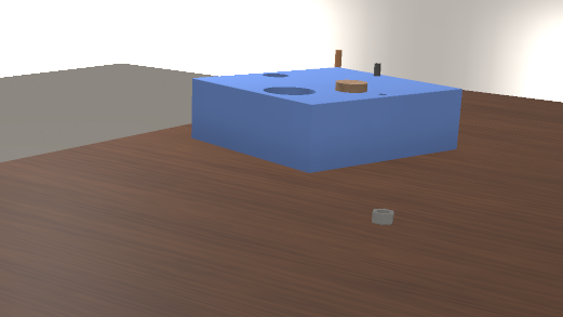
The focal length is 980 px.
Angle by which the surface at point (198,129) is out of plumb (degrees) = 0
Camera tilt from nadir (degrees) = 78
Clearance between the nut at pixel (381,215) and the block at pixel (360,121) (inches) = 6.2
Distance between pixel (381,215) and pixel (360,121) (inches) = 8.3
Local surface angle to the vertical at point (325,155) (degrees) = 0
